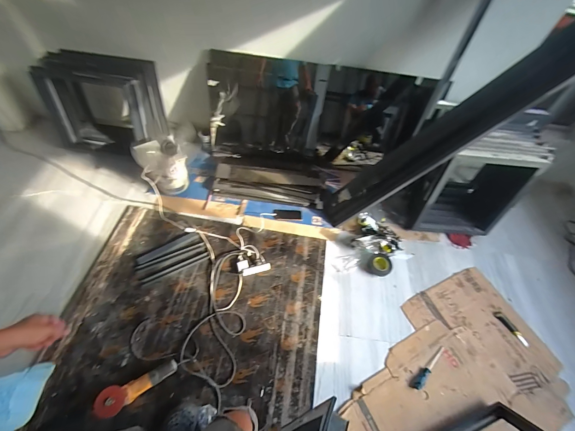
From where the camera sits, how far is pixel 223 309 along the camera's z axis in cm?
133.8

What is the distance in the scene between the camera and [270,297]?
139.3 cm

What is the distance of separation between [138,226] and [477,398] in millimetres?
1928

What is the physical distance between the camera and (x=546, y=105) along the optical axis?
1.440m

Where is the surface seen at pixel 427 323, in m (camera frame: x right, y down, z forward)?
(0.731, 0.563, 1.391)

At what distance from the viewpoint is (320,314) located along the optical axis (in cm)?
137.8

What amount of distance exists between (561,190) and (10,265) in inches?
135.64

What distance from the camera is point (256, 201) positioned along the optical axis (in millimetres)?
1718

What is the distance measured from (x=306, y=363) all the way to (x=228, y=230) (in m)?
0.827

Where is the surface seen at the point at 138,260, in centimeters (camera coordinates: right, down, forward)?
(-79.0, 23.8, 141.4)

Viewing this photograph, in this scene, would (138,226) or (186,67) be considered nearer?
(138,226)

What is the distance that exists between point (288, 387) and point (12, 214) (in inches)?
73.16

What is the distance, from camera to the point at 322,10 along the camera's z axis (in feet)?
4.328

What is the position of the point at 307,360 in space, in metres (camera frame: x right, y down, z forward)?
(0.094, 0.677, 1.248)

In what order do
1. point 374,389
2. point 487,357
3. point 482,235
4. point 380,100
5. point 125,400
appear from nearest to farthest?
point 125,400 → point 374,389 → point 487,357 → point 482,235 → point 380,100

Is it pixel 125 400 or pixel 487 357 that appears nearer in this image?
pixel 125 400

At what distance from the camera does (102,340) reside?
121.4 centimetres

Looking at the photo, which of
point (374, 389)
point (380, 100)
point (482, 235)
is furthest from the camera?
point (380, 100)

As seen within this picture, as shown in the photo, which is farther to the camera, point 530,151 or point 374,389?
point 530,151

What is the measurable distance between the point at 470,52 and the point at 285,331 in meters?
1.603

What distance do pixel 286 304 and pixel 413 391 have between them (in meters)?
0.695

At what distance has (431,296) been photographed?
1480mm

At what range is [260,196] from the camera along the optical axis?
1734 millimetres
